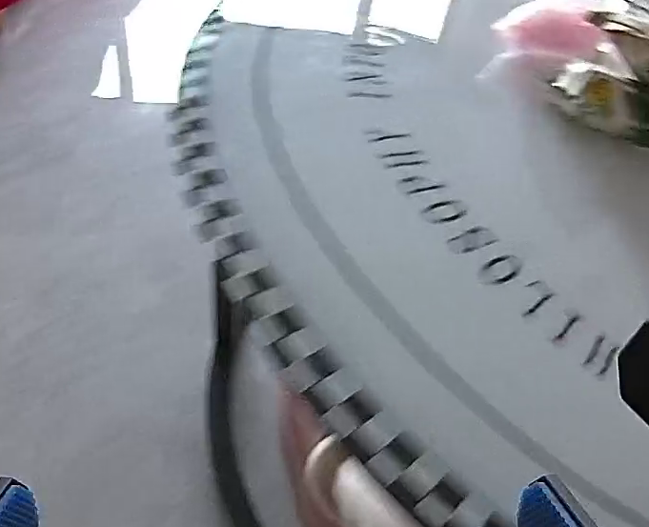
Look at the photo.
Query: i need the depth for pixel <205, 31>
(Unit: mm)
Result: 402 millimetres, roughly.
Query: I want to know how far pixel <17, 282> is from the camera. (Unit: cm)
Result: Close to 73.9 centimetres.
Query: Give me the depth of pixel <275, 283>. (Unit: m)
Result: Around 0.255 metres.
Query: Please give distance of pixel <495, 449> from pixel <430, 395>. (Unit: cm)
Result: approx 3.4 centimetres
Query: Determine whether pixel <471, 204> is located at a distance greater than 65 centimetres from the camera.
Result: Nope
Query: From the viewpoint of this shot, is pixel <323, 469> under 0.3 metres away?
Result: Nope
